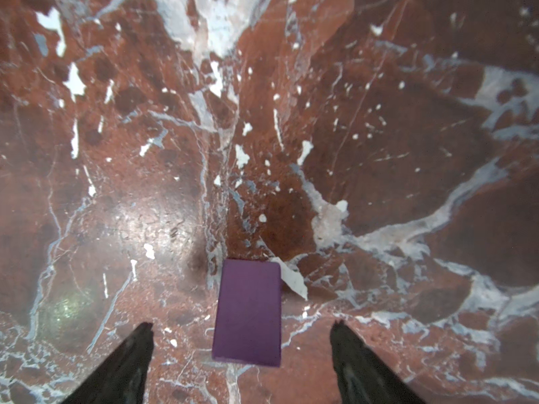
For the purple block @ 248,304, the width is 0.028 m.
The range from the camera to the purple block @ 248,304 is 0.104 m.
